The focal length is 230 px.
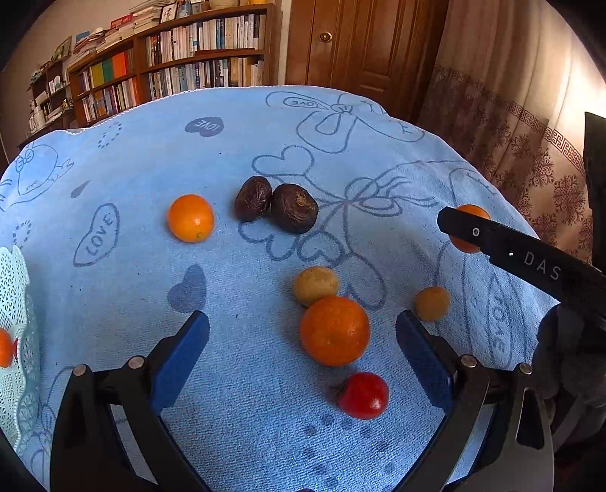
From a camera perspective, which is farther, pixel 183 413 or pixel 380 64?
pixel 380 64

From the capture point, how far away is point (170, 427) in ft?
0.29

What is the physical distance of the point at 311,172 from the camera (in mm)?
246

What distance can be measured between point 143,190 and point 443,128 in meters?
1.17

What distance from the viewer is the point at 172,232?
178 millimetres

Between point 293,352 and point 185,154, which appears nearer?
point 293,352

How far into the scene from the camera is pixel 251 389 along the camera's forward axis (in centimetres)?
11.4

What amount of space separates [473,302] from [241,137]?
32.8 centimetres

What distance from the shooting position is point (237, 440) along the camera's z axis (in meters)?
0.09

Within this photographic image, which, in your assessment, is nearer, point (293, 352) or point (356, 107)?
point (293, 352)

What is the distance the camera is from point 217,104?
35.7 centimetres

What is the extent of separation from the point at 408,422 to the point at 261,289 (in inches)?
5.26

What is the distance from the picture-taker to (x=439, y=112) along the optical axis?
82.9cm

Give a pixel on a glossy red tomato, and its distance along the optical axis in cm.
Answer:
(364, 394), 9.8 cm

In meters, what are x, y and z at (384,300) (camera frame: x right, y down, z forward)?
(0.060, 0.038, 0.158)

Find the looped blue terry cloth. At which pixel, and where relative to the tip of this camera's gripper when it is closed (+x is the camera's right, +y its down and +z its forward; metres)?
(235, 151), offset (-0.079, -0.151, 0.128)

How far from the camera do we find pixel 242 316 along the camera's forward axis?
143 mm

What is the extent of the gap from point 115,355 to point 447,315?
0.25 meters

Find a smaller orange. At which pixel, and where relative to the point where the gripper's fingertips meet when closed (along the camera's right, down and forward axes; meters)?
(190, 218), offset (-0.081, -0.057, 0.028)

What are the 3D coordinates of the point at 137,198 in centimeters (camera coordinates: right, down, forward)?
(-17.2, -5.3, 19.9)

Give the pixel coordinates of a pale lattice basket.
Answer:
(17, 303)
